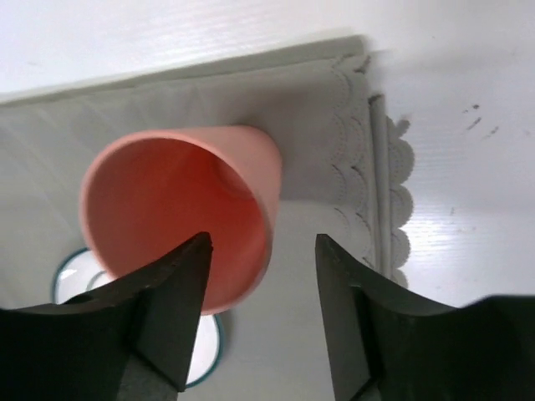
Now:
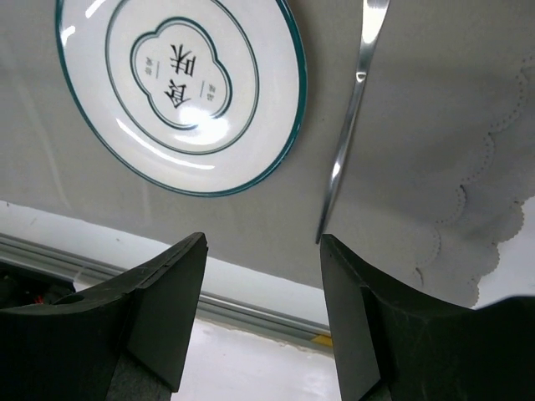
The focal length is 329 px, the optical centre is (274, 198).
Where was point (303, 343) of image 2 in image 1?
out of view
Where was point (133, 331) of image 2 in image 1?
on the gripper
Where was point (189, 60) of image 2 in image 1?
hidden
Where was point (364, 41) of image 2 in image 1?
hidden
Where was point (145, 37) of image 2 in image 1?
hidden
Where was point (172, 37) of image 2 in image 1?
hidden
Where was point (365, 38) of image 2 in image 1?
hidden
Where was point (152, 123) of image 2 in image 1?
hidden
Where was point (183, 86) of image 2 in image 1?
hidden
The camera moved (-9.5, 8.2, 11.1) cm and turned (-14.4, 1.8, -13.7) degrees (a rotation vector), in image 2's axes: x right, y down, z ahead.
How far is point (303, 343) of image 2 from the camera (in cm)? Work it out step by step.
Same point in image 1: out of view, so can't triangulate
Estimated depth ≈ 37.5 cm
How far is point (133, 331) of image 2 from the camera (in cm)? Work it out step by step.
Same point in image 1: it moves with the camera, so can't triangulate
Estimated depth ≈ 7.5 cm
